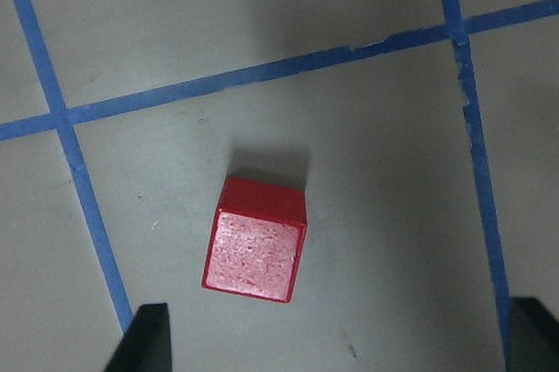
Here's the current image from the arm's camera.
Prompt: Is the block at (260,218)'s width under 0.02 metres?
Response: No.

